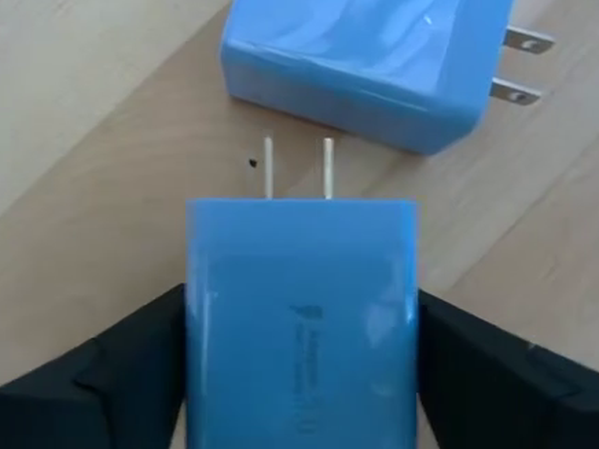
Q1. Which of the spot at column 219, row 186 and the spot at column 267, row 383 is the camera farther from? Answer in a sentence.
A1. It's the spot at column 219, row 186.

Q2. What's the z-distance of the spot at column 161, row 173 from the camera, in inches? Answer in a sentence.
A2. I'd say 3.9 inches.

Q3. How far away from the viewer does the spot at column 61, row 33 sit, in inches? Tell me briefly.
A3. Estimated at 3.9 inches.

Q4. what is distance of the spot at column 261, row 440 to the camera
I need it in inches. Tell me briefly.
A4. Estimated at 2.9 inches.

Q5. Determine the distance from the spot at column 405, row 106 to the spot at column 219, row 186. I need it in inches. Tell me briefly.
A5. Around 1.7 inches, point to point.

